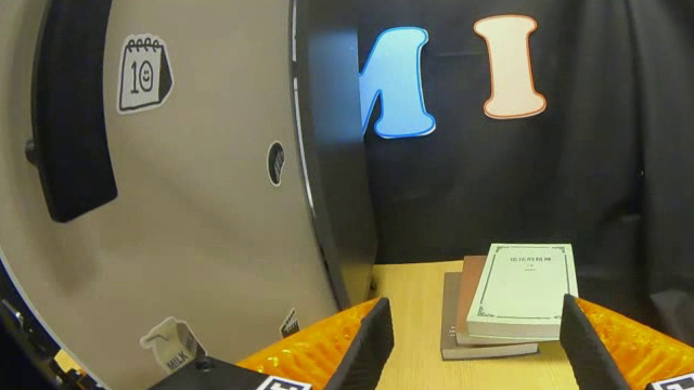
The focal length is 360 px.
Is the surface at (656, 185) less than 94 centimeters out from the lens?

Yes

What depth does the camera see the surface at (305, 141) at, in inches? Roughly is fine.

Somewhere near 13 inches.

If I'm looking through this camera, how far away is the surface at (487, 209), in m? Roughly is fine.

Its depth is about 0.73 meters.

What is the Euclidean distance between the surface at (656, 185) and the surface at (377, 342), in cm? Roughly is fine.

Around 73 centimeters.

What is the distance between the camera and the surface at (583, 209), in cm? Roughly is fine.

It's about 64 centimeters away.

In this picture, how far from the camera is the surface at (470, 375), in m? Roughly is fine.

Somewhere near 0.41 meters.

